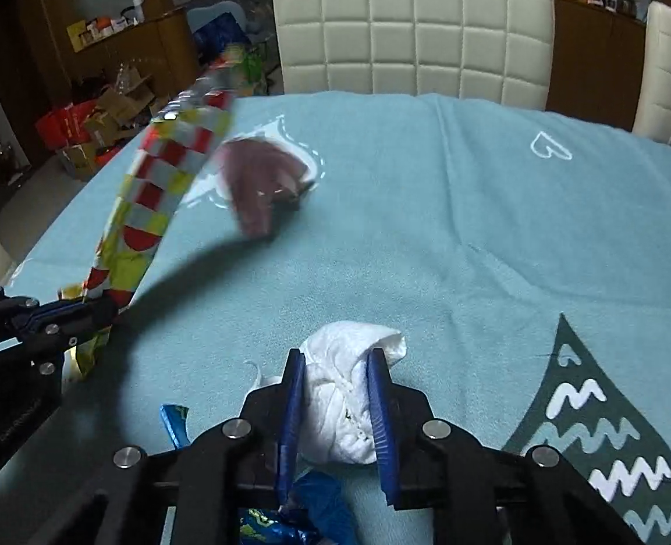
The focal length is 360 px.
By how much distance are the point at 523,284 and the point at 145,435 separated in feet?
0.71

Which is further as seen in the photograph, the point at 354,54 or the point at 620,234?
the point at 354,54

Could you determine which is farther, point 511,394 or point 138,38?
point 138,38

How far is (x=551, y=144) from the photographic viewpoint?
0.28 m

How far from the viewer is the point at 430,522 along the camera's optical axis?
0.11 meters

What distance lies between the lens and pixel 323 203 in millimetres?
245

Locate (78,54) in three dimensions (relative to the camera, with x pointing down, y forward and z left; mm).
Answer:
(-1453, 1580, 1698)

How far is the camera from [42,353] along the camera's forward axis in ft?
0.37

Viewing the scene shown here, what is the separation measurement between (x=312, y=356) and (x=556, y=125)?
0.36 m

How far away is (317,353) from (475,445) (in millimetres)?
73

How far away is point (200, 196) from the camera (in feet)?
0.89

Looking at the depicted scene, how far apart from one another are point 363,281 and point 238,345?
7.5 centimetres

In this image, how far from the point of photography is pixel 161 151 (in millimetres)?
151

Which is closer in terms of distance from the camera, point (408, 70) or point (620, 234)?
point (620, 234)

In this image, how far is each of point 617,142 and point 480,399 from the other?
34.9 cm

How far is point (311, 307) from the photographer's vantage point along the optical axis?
0.620ft

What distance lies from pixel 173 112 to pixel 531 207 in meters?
0.23

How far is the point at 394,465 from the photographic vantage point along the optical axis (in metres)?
0.07

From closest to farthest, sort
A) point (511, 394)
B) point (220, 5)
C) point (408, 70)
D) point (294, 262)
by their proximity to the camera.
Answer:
1. point (511, 394)
2. point (294, 262)
3. point (408, 70)
4. point (220, 5)

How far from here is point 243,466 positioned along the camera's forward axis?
0.222 feet

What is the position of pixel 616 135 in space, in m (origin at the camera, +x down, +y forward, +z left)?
(-0.160, 0.297, -0.323)

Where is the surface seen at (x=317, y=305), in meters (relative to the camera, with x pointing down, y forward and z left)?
(0.017, 0.190, 0.010)

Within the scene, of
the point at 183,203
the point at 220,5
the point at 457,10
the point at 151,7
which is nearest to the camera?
the point at 183,203
